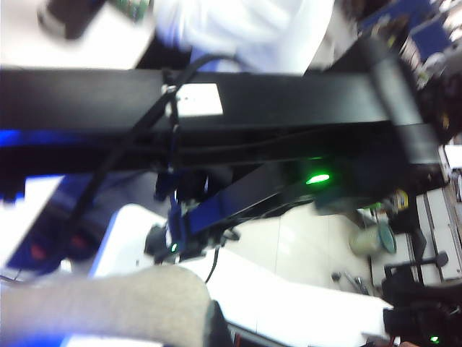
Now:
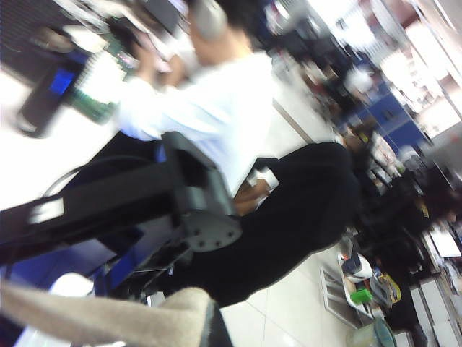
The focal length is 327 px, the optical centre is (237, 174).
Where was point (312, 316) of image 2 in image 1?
[322, 219]
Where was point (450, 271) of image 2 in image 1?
[458, 181]
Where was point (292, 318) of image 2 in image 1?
[304, 220]
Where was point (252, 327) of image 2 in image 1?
[269, 228]
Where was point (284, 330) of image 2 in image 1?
[297, 230]
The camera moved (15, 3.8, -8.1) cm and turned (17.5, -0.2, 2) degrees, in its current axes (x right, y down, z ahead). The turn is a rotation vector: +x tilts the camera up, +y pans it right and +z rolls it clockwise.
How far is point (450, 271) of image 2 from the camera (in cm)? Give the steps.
Same point in image 1: (458, 181)
Lens distortion: small
With the camera's turn undone = (458, 181) rotated by (-17.5, 0.2, -2) degrees = (473, 277)
Shift in x = 473 - 450 = 23 px
Pixels from centre = 473 - 237 = 236 px
Depth = (focal length · move right - pixels from centre · move ahead) / shift = (327 · 15 - 236 · (-8.1)) / 23 = (4905 - (-1911.6)) / 23 = 6816.6 / 23 = 296.4 cm
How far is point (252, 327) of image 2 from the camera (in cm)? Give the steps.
Same point in image 1: (269, 228)
Lens distortion: small
With the camera's turn undone = (269, 228) rotated by (-17.5, 0.2, -2) degrees = (278, 338)
Shift in x = 278 - 252 = 26 px
Pixels from centre = 278 - 237 = 41 px
Depth = (focal length · move right - pixels from centre · move ahead) / shift = (327 · 15 - 41 · (-8.1)) / 26 = (4905 - (-332.1)) / 26 = 5237.1 / 26 = 201.4 cm
